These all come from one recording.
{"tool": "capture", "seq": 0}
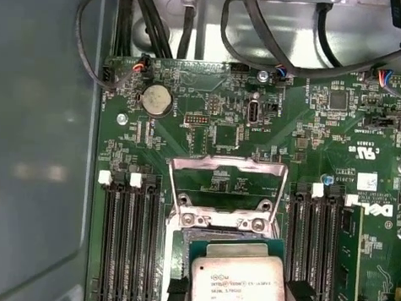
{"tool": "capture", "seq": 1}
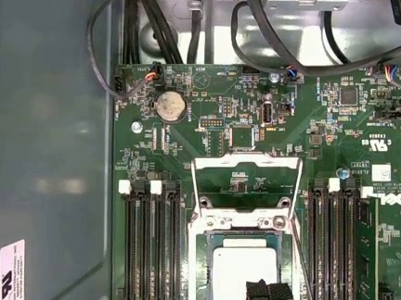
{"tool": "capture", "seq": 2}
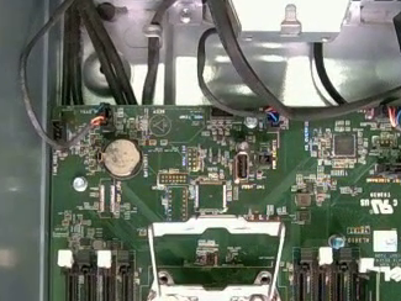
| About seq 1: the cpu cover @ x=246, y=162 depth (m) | 0.25 |
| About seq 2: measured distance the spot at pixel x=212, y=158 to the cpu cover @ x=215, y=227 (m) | 0.04 |
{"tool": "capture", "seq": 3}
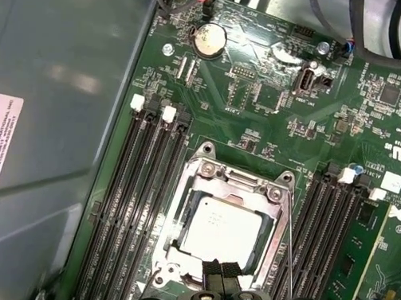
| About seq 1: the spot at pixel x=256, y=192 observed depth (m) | 0.25 |
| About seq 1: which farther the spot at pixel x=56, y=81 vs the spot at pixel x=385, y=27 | spot at pixel x=385, y=27 |
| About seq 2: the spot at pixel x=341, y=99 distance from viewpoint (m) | 0.28 |
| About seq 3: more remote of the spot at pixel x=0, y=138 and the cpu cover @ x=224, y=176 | cpu cover @ x=224, y=176 |
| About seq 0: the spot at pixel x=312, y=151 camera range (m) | 0.22 |
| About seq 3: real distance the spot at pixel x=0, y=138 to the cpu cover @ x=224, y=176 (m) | 0.13 |
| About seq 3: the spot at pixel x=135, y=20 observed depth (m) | 0.18 |
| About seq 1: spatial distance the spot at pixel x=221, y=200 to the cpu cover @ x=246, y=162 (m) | 0.03 |
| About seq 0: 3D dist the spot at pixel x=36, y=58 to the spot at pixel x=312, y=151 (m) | 0.17 |
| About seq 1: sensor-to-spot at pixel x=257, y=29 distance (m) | 0.27 |
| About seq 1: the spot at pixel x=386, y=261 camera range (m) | 0.24 |
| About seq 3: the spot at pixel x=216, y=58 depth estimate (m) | 0.21 |
